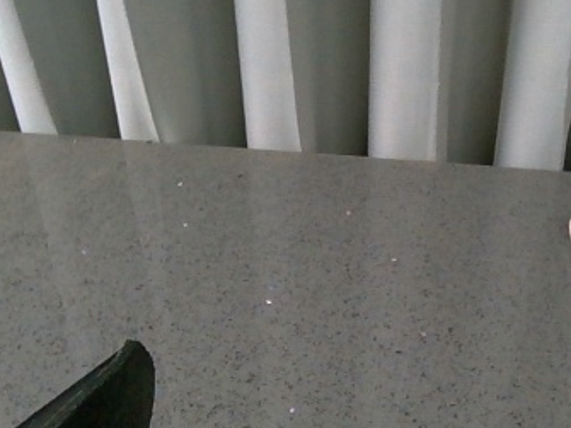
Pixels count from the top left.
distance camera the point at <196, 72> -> It's 72.1 centimetres away.
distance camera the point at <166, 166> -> It's 69.7 centimetres away.
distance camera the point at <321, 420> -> It's 39.6 centimetres away.
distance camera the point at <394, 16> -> It's 60.6 centimetres away.
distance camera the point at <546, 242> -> It's 54.8 centimetres away.
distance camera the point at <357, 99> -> It's 70.1 centimetres away.
